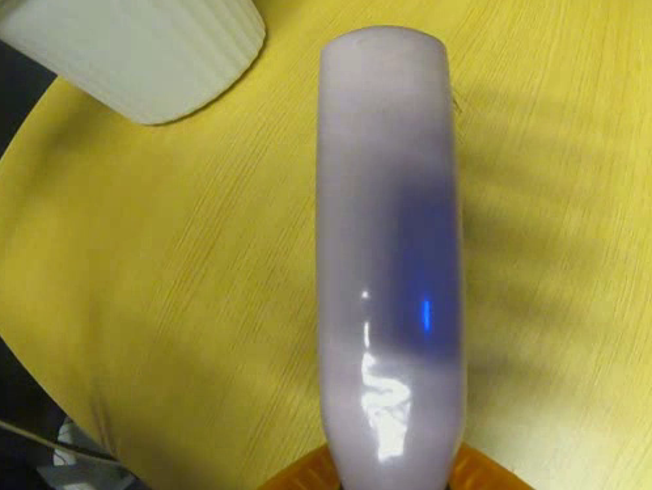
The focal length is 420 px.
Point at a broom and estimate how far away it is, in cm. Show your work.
Location: (388, 282)
Opposite edges: (319, 384), (465, 379)
Span in the image = sqrt((465 - 319)^2 + (384 - 379)^2) = 146 px
True span ≈ 3.4 cm
Distance from the camera = focal length * true span / span in the image = 420 * 3.4 / 146 = 9.8 cm
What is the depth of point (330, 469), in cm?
11.2
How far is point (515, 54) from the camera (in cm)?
21.4
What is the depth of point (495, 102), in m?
0.211
